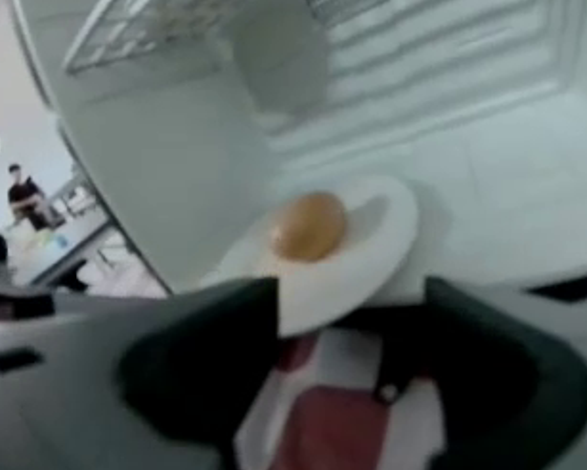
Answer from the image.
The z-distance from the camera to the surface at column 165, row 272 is 25 cm.
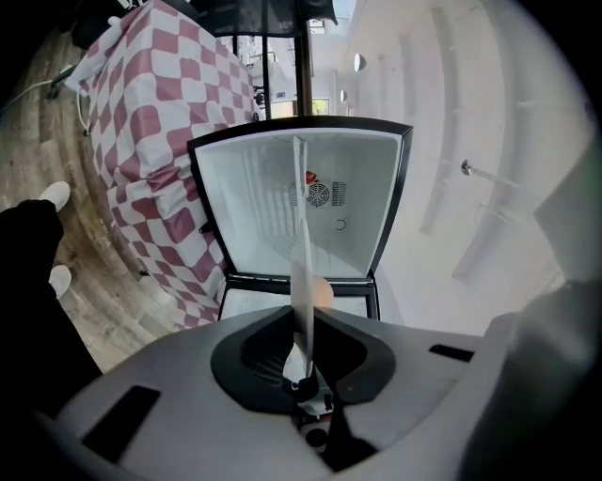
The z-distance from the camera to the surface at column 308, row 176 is 39 cm.
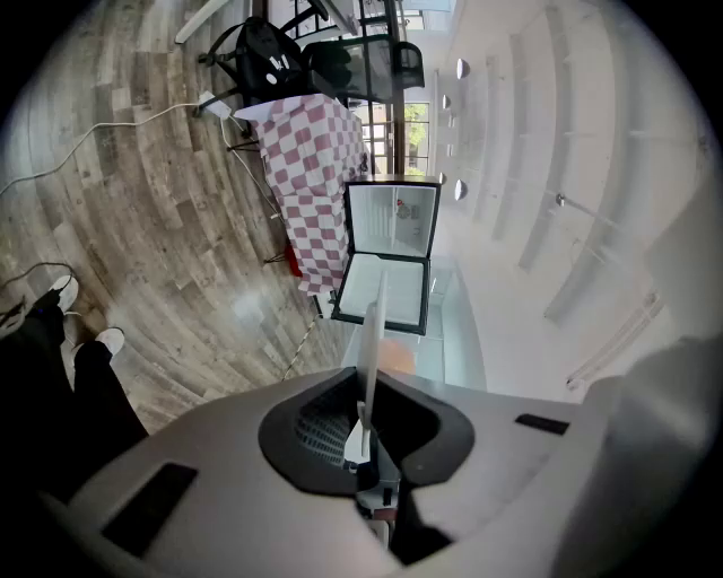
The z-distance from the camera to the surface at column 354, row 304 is 82 cm.
